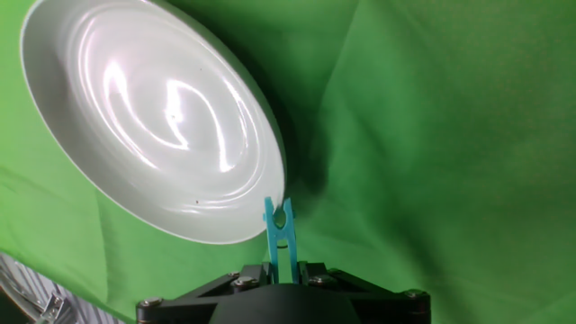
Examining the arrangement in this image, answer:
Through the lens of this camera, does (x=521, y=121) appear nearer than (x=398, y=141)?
Yes

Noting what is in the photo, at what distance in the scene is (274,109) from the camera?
0.237 meters

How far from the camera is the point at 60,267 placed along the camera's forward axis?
23.20 inches

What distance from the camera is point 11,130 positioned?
396 mm

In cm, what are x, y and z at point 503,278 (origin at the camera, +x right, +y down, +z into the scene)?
(12.7, 7.2, 24.4)

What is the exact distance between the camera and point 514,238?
0.223 meters

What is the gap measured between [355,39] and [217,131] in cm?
10.2

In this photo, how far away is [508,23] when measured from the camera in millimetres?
161

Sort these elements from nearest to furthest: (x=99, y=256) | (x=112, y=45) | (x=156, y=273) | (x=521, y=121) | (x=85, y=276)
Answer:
1. (x=521, y=121)
2. (x=112, y=45)
3. (x=156, y=273)
4. (x=99, y=256)
5. (x=85, y=276)

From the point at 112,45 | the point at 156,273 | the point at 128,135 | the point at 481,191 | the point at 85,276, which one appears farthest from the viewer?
the point at 85,276

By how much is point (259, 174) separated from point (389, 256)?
0.106 meters

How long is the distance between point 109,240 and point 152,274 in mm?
61

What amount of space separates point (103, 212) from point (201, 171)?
19.9 cm

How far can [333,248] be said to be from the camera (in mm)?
295

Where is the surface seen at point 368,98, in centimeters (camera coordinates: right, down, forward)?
(4.0, -3.0, 20.7)

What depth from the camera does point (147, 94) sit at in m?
0.251

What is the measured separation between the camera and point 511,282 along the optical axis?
243 mm

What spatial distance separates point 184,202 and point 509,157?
20.8 cm

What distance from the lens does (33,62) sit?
243mm

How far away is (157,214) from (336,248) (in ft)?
0.432

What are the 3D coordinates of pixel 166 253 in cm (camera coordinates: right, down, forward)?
(-12.6, 9.7, 41.5)

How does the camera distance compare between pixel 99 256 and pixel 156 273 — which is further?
pixel 99 256

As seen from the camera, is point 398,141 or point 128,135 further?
point 128,135
